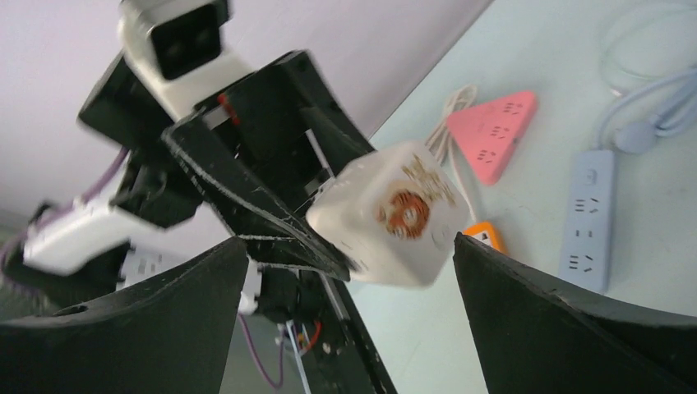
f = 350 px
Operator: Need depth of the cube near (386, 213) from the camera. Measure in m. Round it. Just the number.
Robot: 0.15
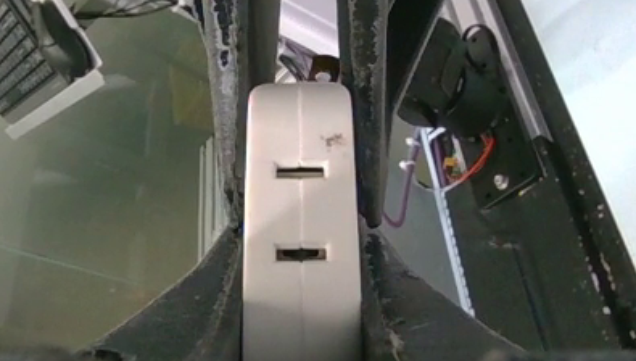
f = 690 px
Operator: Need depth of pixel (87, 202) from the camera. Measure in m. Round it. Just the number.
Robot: 1.76
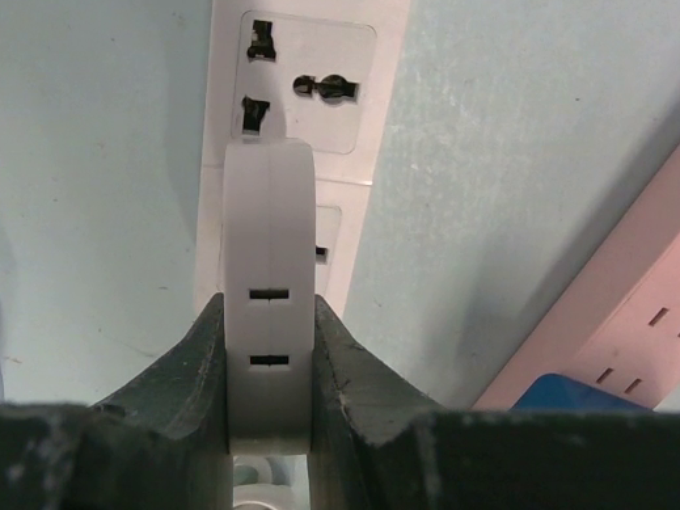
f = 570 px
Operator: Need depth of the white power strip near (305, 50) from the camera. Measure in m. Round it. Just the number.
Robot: 0.17
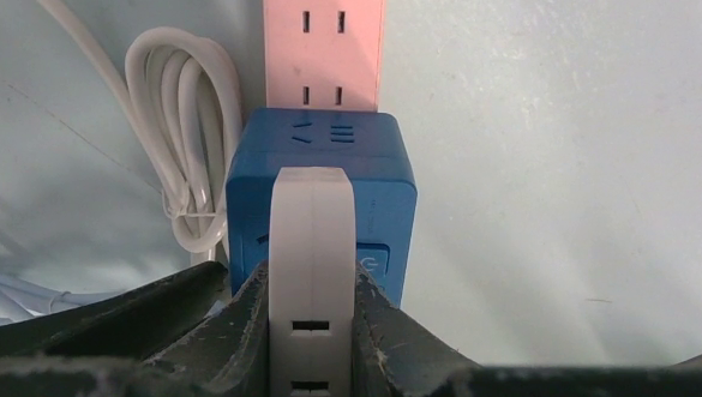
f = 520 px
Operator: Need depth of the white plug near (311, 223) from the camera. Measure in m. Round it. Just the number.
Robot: 0.10
